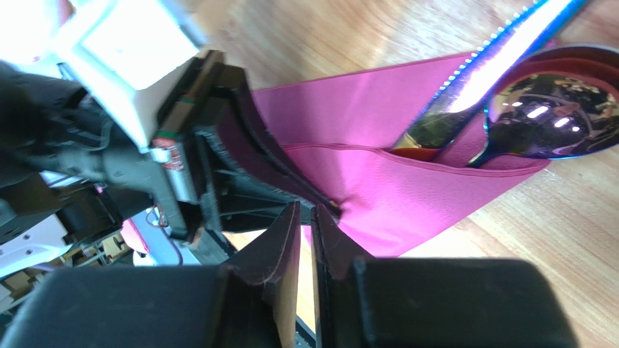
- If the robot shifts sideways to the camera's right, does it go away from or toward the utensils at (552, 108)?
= toward
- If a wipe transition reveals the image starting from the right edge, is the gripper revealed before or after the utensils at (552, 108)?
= after
